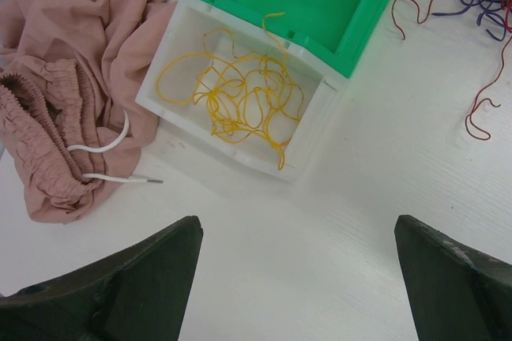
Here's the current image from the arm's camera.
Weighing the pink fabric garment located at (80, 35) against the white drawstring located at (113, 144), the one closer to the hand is the white drawstring.
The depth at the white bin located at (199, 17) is 14 inches.
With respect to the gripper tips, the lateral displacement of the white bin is 4 inches left.
